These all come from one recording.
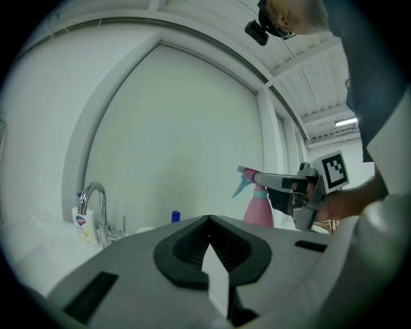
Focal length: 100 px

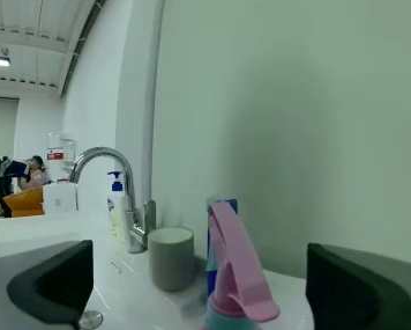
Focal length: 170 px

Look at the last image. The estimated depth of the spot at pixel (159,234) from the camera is 29.5 centimetres.
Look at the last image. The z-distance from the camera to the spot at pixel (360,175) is 26.8 centimetres.
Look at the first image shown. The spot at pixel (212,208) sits 65.2 centimetres from the camera.
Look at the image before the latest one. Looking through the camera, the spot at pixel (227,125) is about 82.5 centimetres away.
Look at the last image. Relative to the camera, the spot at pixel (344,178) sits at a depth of 28.8 centimetres.
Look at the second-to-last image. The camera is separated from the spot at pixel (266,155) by 107.0 centimetres.
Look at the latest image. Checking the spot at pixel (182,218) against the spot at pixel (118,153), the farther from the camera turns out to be the spot at pixel (182,218).
